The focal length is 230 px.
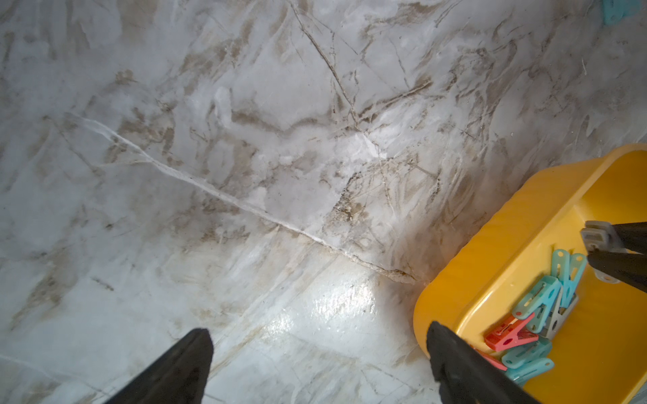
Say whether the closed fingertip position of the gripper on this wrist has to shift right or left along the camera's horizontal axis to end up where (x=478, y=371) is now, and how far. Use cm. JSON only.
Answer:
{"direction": "right", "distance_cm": 4.6}

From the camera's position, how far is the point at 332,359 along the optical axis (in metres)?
0.205

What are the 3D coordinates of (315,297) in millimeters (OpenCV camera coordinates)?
(-4, 74, 200)

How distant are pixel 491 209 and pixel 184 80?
293 millimetres

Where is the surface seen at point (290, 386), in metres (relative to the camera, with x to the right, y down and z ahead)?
(-0.026, 0.148, 0.200)

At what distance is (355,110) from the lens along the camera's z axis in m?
0.196

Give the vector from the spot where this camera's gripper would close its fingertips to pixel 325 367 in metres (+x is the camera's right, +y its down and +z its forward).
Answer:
(0.004, 0.084, 0.109)

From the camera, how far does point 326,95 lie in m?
0.191

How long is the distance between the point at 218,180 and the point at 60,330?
154 millimetres

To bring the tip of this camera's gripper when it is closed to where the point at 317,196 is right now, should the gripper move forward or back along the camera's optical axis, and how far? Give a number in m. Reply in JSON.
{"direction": "forward", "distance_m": 0.099}

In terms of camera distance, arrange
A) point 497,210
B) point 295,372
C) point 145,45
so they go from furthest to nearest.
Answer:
point 497,210, point 295,372, point 145,45

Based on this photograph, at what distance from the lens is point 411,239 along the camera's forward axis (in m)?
0.212

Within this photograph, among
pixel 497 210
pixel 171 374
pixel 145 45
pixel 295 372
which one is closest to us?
pixel 171 374

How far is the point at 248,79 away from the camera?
7.08 inches

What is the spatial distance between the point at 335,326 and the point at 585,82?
0.344 meters

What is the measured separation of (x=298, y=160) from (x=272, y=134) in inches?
1.10

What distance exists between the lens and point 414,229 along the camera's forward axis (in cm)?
21.2

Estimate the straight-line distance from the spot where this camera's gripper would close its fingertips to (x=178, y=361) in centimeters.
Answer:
5.1

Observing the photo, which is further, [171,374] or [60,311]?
[60,311]

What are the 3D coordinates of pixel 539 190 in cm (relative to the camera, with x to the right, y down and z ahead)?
(19.3, -1.4, 20.0)

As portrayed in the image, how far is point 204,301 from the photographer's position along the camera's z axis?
0.184 m

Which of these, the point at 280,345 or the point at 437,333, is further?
the point at 280,345

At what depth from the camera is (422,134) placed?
0.681 ft

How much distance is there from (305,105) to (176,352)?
171 mm

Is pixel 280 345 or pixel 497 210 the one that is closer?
pixel 280 345

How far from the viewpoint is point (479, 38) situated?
0.693 ft

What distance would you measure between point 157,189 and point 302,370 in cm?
18.6
